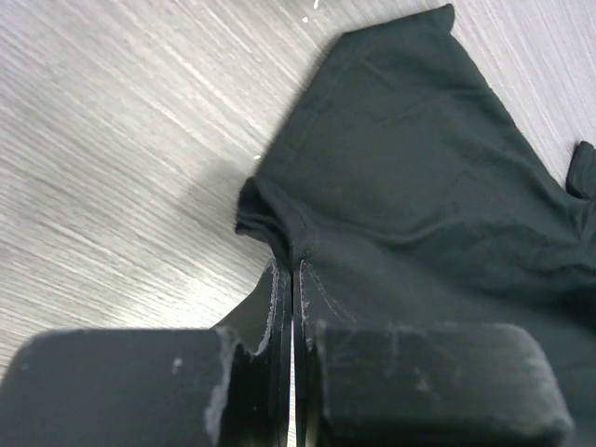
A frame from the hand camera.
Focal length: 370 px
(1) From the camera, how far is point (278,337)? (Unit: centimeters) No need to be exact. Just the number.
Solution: 8
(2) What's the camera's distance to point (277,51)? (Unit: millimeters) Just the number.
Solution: 241
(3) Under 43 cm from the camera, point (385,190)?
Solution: Yes
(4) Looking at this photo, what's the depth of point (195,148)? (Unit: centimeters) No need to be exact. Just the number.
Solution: 22
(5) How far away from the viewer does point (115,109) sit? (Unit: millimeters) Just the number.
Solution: 194
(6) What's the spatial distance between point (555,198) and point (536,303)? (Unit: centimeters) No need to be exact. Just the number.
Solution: 12
